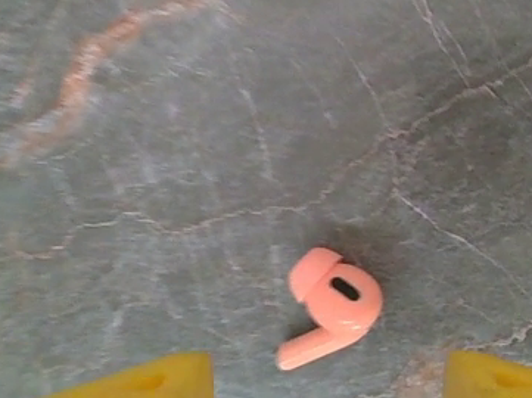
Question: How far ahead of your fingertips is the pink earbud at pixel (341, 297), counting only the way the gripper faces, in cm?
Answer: 2.9 cm

